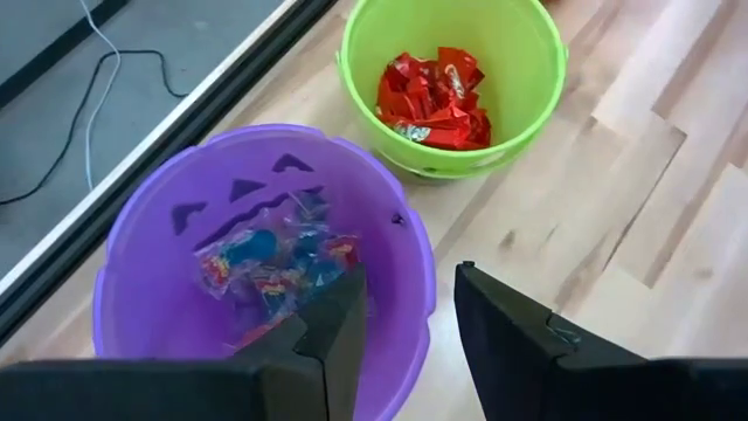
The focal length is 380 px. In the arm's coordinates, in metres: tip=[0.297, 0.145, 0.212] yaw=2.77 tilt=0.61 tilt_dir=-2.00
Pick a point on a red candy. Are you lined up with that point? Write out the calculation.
Red candy: at (427, 101)
Where the gripper would land if it went straight down: (382, 302)
Offset right in the picture ~ 0.036 m
Offset up in the picture ~ 0.156 m
Picture right, in the arm's axes = (cos(yaw), sin(yaw)) = (cos(2.77), sin(2.77)) = (-0.932, 0.363)
Picture up, in the arm's axes = (-sin(yaw), cos(yaw)) = (-0.363, -0.932)
Move = offset right * picture right + offset up * picture up = 0.036 * (-0.932, 0.363) + 0.156 * (-0.363, -0.932) = (-0.090, -0.132) m
Goal = tip + move = (0.297, 0.145) + (-0.090, -0.132) = (0.207, 0.013) m
Distance to move = sqrt((-0.090)**2 + (-0.132)**2) = 0.160 m
Lined up (within 0.02 m)? 0.160 >= 0.02, so no
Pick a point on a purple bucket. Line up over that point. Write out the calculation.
Purple bucket: at (159, 321)
Where the gripper would land if it went straight down: (382, 302)
Offset right in the picture ~ -0.139 m
Offset up in the picture ~ -0.013 m
Picture right, in the arm's axes = (cos(yaw), sin(yaw)) = (cos(2.77), sin(2.77)) = (-0.932, 0.363)
Picture up, in the arm's axes = (-sin(yaw), cos(yaw)) = (-0.363, -0.932)
Move = offset right * picture right + offset up * picture up = -0.139 * (-0.932, 0.363) + (-0.013) * (-0.363, -0.932) = (0.134, -0.038) m
Goal = tip + move = (0.297, 0.145) + (0.134, -0.038) = (0.431, 0.107) m
Distance to move = sqrt(0.134**2 + (-0.038)**2) = 0.139 m
Lined up before moving (within 0.02 m)? 0.139 >= 0.02, so no
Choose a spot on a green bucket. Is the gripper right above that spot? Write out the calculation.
Green bucket: at (505, 30)
Where the gripper would land if it went straight down: (382, 302)
Offset right in the picture ~ 0.093 m
Offset up in the picture ~ 0.199 m
Picture right, in the arm's axes = (cos(yaw), sin(yaw)) = (cos(2.77), sin(2.77)) = (-0.932, 0.363)
Picture up, in the arm's axes = (-sin(yaw), cos(yaw)) = (-0.363, -0.932)
Move = offset right * picture right + offset up * picture up = 0.093 * (-0.932, 0.363) + 0.199 * (-0.363, -0.932) = (-0.159, -0.152) m
Goal = tip + move = (0.297, 0.145) + (-0.159, -0.152) = (0.138, -0.007) m
Distance to move = sqrt((-0.159)**2 + (-0.152)**2) = 0.220 m
Lined up (within 0.02 m)? 0.220 >= 0.02, so no
